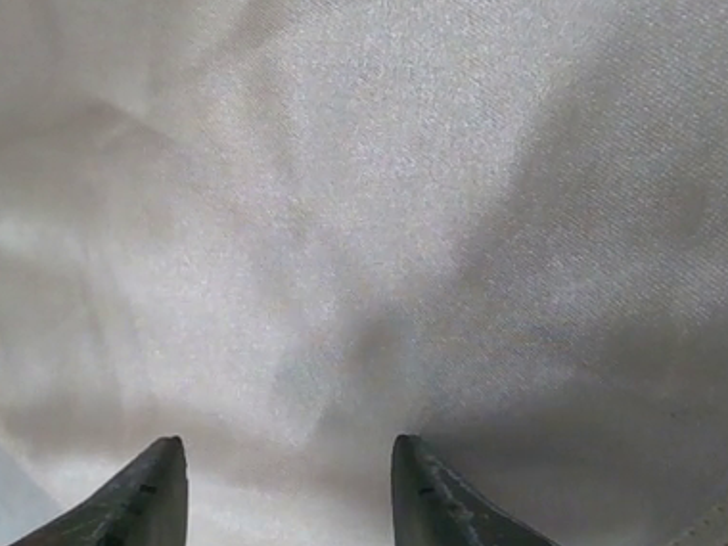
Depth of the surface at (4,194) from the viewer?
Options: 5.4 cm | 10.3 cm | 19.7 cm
19.7 cm
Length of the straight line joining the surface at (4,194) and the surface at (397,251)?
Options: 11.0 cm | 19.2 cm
11.0 cm
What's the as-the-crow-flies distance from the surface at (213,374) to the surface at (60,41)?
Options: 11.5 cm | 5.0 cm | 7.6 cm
7.6 cm
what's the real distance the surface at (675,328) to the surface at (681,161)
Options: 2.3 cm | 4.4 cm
2.3 cm
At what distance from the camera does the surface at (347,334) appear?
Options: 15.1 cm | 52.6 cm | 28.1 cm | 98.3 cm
15.1 cm
